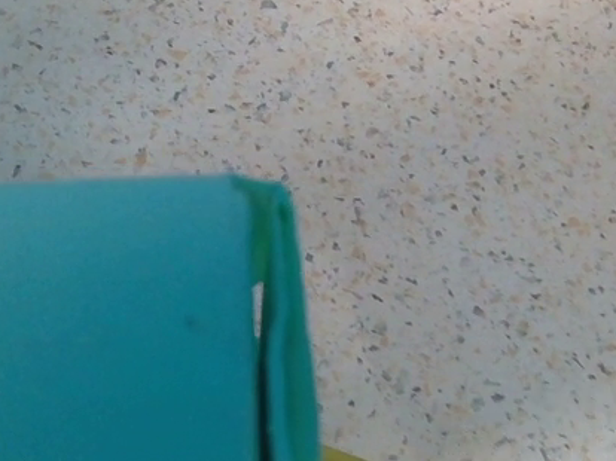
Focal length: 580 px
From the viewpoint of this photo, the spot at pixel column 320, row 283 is 7 in away.
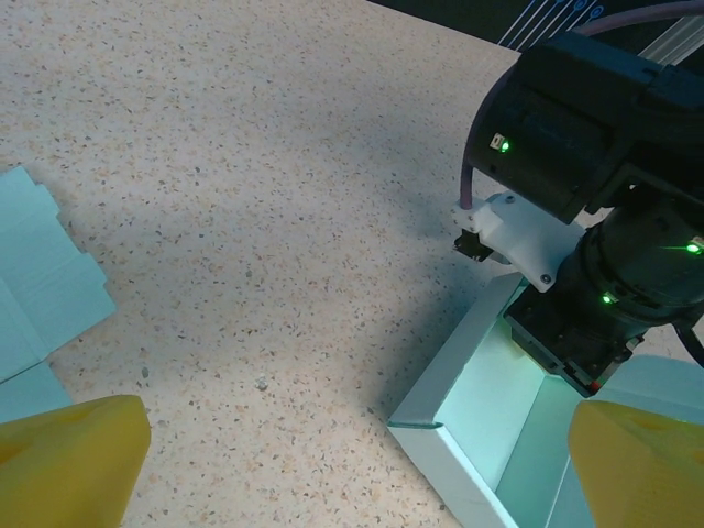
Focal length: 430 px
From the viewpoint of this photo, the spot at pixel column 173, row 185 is 11 in away.
